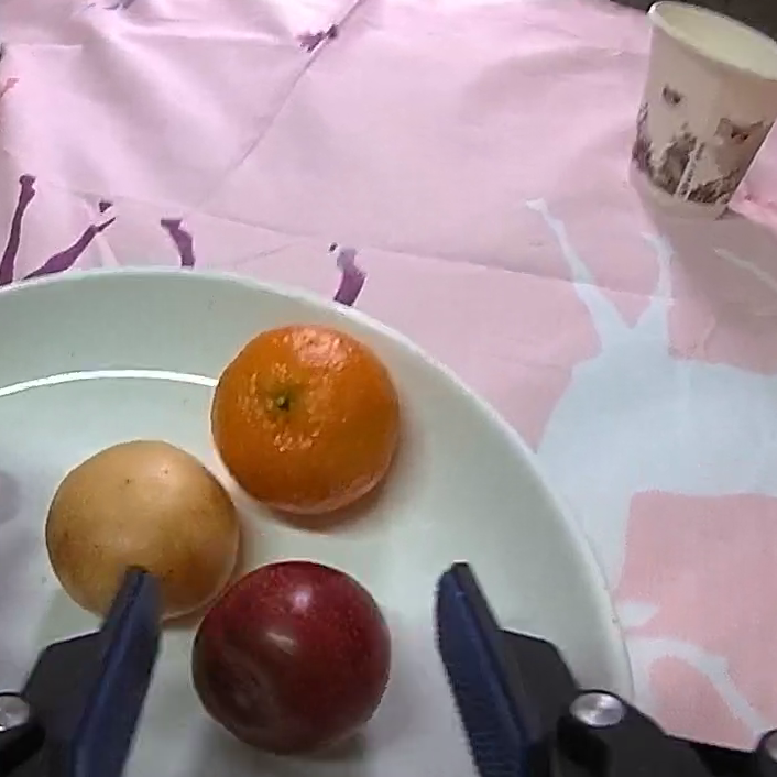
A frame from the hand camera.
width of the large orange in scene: 4.4 cm.
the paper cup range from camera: 20.5 cm.
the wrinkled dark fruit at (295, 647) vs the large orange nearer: The wrinkled dark fruit.
